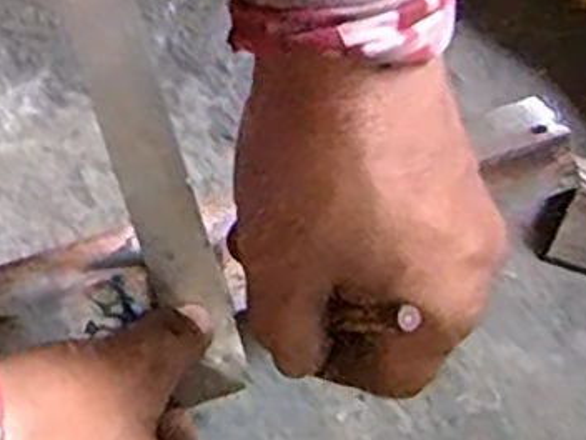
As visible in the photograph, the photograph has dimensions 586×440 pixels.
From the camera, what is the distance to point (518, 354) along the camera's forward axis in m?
0.449

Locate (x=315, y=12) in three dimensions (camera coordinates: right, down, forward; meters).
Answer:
(0.005, -0.048, 0.226)

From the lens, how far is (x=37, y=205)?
0.451 meters

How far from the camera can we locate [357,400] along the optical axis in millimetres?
439

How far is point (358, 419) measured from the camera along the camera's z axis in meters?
0.437

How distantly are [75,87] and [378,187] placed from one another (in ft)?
0.849

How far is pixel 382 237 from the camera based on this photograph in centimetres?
26.1

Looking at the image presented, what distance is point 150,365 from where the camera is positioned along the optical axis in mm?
340

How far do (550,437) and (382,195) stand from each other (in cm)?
23.0

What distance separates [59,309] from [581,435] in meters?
0.230

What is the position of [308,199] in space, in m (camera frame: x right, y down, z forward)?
(0.004, -0.006, 0.259)

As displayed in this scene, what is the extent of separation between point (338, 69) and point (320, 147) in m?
0.024

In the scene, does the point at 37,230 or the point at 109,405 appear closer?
the point at 109,405

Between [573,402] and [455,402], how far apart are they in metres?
0.052

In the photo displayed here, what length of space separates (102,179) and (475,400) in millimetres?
194

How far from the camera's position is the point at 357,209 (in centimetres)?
25.6

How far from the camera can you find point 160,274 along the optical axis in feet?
1.260

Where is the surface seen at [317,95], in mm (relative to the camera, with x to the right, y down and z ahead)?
(6, -30, 239)

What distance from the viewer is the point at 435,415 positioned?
0.440 m
